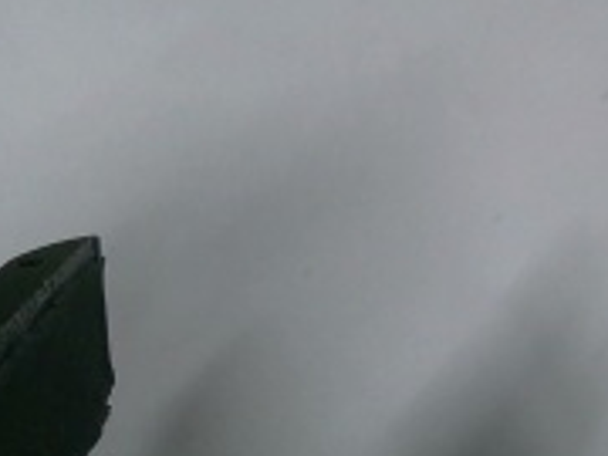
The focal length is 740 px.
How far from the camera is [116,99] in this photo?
0.153 meters

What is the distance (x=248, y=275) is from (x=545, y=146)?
0.220 ft

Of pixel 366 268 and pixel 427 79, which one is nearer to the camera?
pixel 366 268

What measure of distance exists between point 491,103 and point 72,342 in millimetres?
105

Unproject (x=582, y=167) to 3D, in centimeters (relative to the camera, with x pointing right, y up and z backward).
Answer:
(5.7, 1.2, -14.9)

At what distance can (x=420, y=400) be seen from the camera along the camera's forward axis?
126mm

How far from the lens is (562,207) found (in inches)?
5.68

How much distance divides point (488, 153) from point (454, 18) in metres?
0.036

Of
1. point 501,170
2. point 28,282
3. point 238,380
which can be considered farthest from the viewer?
point 501,170

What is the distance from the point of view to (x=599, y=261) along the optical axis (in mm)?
139

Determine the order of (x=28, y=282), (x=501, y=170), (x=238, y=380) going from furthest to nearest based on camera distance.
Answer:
(x=501, y=170)
(x=238, y=380)
(x=28, y=282)

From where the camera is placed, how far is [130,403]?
4.91 inches

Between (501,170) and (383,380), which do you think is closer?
(383,380)

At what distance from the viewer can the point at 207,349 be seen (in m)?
0.129

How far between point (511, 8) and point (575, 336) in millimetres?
79

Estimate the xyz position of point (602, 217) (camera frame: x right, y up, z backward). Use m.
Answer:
(0.059, 0.002, -0.144)

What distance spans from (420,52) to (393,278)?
55mm

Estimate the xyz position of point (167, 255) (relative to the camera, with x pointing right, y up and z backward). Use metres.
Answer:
(-0.025, -0.005, -0.137)

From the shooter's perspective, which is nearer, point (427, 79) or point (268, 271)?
point (268, 271)

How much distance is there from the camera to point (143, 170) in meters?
0.145

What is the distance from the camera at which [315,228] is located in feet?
0.461

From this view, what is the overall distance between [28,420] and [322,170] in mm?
86

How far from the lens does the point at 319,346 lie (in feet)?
0.427
